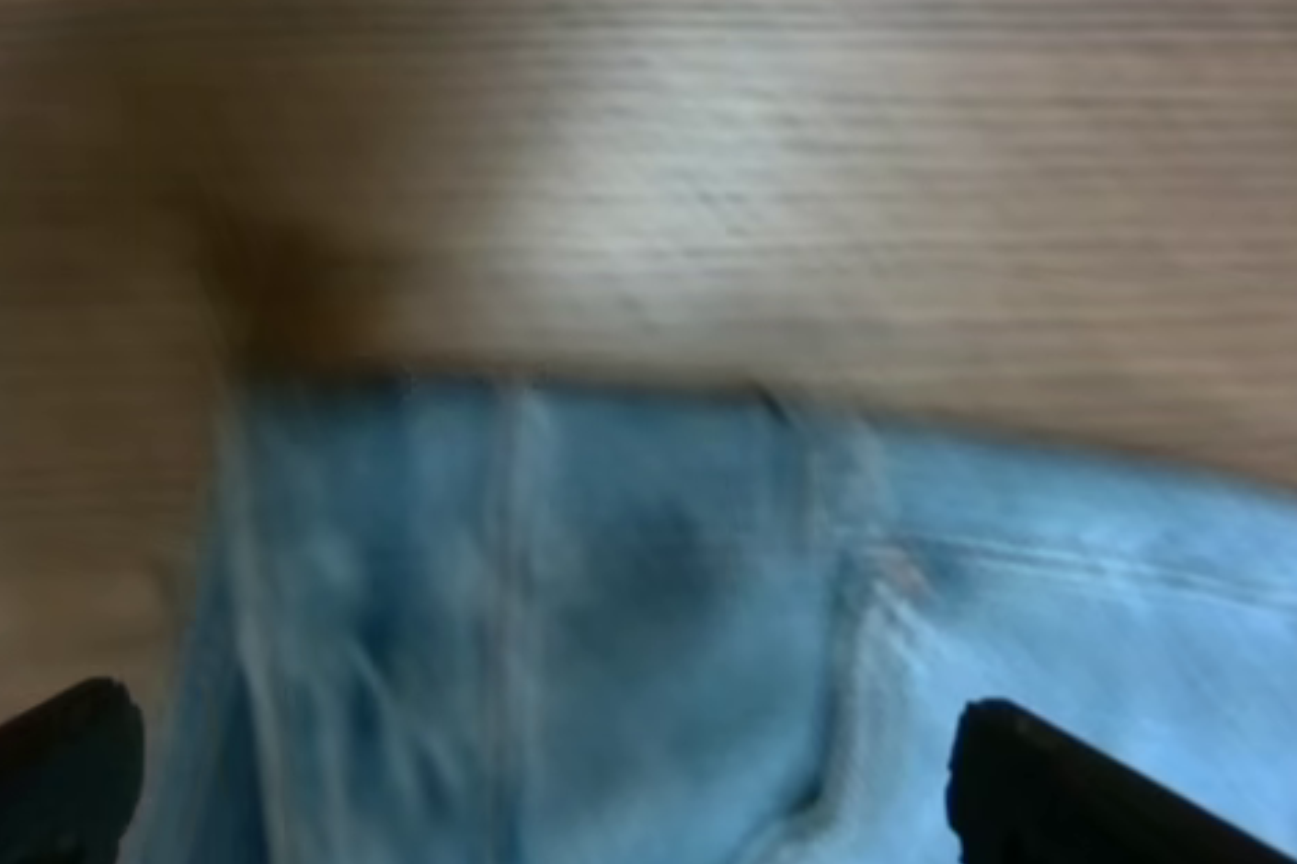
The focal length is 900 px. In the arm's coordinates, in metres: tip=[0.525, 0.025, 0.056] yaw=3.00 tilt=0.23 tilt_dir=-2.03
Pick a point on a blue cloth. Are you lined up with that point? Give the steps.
Blue cloth: pixel (608, 622)
Where the gripper would land: (520, 524)
Gap right in the image ≈ 0.016 m
Gap up in the image ≈ -0.019 m
Image right, in the arm's axes = (cos(yaw), sin(yaw)) = (cos(3.00), sin(3.00)) = (-0.990, 0.141)
Image up, in the arm's axes = (-sin(yaw), cos(yaw)) = (-0.141, -0.990)
Move = gap right × image right + gap up × image up = 0.016 × (-0.990, 0.141) + (-0.019) × (-0.141, -0.990) = (-0.013, 0.021) m
New position = tip + move = (0.525, 0.025) + (-0.013, 0.021) = (0.512, 0.046) m
Distance to move = √((-0.013)² + 0.021²) = 0.025 m
Lined up (within 0.02 m)? 0.025 ≥ 0.02, so no
